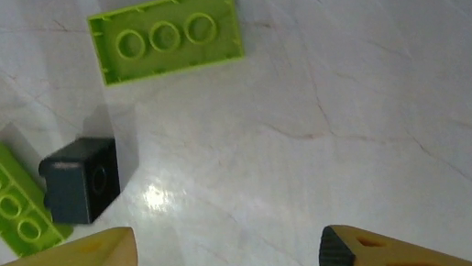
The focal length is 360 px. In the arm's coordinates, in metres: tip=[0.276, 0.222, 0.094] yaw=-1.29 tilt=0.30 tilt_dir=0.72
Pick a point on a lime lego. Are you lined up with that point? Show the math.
Lime lego: at (167, 33)
Spot straight below the gripper: (249, 152)
Offset right in the picture ~ -0.035 m
Offset up in the picture ~ 0.056 m
Picture right, in the arm's axes = (cos(yaw), sin(yaw)) = (cos(-1.29), sin(-1.29)) = (0.277, -0.961)
Picture up, in the arm's axes = (-sin(yaw), cos(yaw)) = (0.961, 0.277)
Move = offset right * picture right + offset up * picture up = -0.035 * (0.277, -0.961) + 0.056 * (0.961, 0.277) = (0.044, 0.049) m
Target = tip + move = (0.276, 0.222) + (0.044, 0.049) = (0.320, 0.271) m
Distance to move = sqrt(0.044**2 + 0.049**2) = 0.066 m
Lined up (within 0.02 m)? 0.066 >= 0.02, so no
